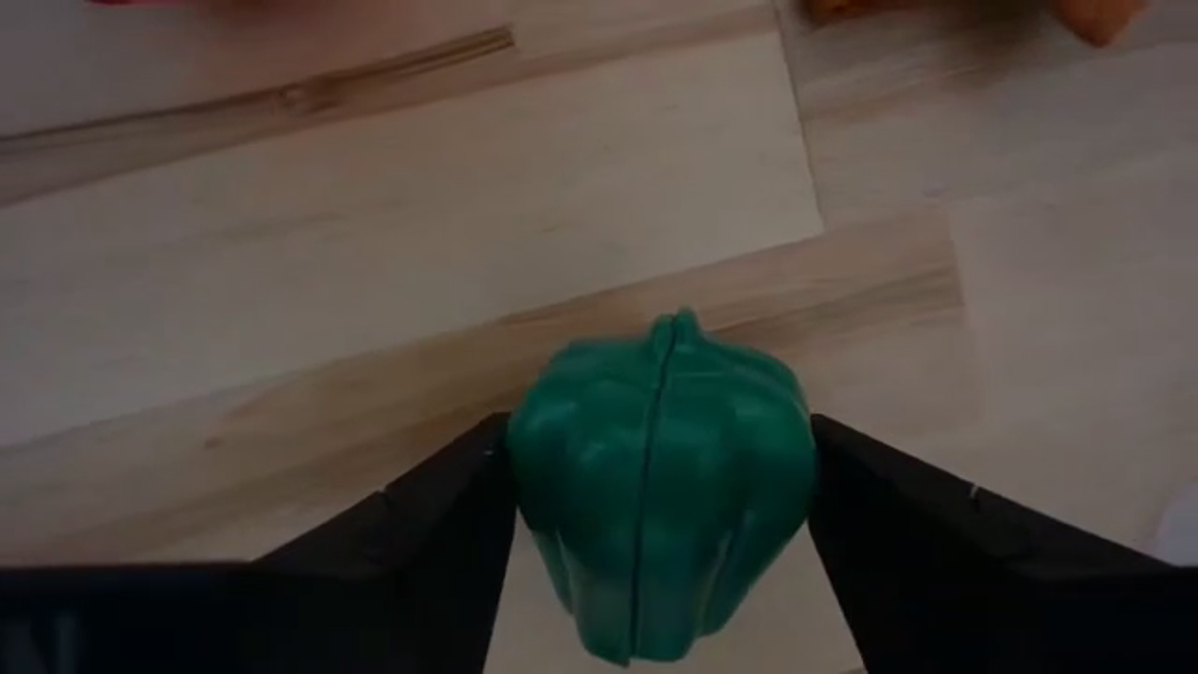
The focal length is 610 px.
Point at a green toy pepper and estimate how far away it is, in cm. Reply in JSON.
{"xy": [663, 446], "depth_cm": 8.0}
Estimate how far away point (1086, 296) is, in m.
0.13
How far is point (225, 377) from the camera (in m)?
0.12
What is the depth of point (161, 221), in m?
0.12
